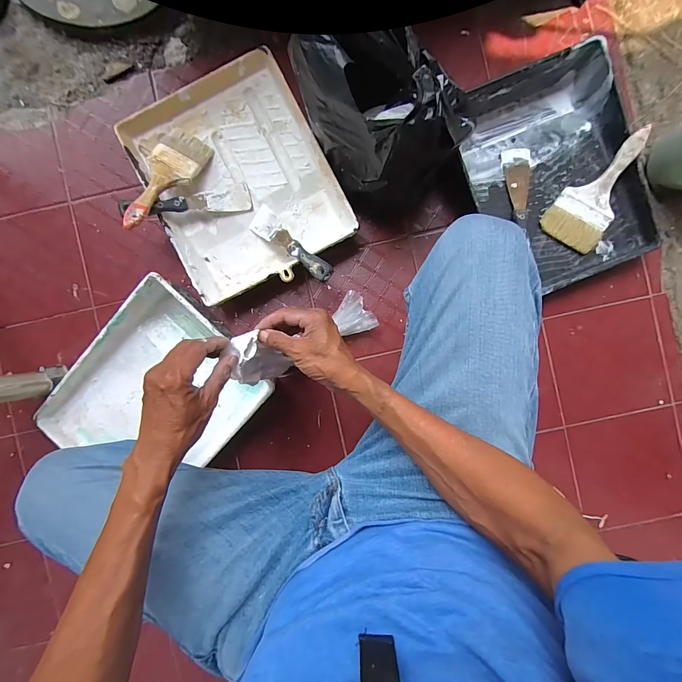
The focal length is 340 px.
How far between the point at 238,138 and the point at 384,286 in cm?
36.5

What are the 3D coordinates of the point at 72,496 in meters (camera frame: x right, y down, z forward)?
(-0.306, 0.177, 0.387)

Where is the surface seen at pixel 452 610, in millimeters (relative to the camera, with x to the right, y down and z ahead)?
(79, 190, 239)

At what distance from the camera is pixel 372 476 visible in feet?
1.25

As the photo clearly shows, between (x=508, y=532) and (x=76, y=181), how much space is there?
857 mm

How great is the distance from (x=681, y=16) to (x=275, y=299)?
2.897 feet

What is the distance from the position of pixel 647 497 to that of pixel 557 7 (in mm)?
923

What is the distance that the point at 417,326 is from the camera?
39.4 cm

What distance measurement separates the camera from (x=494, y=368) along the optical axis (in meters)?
0.34

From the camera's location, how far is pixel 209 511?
0.38 meters

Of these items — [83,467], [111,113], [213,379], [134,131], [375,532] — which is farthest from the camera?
[111,113]

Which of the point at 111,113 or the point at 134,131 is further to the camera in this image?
the point at 111,113

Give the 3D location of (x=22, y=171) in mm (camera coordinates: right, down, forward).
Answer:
(-601, -319, 640)

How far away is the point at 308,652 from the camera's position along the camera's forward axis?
9.60 inches

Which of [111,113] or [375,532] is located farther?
[111,113]

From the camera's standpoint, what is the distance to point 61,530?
0.38 meters

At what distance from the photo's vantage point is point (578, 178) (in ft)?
1.95

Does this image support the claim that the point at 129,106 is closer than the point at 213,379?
No

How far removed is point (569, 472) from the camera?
2.057 feet

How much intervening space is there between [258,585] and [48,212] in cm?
72.9

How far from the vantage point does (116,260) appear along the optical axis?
0.64 m

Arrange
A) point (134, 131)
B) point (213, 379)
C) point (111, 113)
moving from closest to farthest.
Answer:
point (213, 379) → point (134, 131) → point (111, 113)

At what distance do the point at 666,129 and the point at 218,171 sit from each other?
81.4cm
